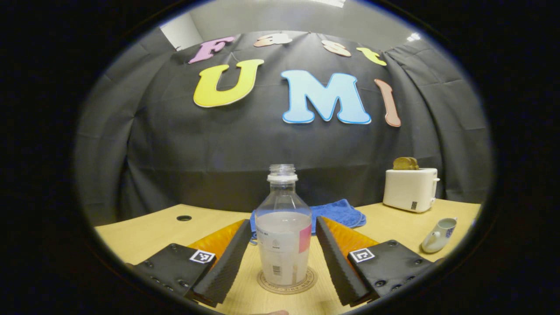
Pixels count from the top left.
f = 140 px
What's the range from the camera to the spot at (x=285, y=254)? 12.2 centimeters
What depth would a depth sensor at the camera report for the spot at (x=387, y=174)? 47.7 centimeters
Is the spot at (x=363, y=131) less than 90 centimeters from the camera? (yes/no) yes
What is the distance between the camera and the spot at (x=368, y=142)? 52.3 centimeters
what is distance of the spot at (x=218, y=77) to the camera 54.1 centimeters
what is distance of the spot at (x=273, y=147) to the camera 51.5 centimeters
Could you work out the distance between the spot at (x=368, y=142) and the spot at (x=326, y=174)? 26.2 centimeters
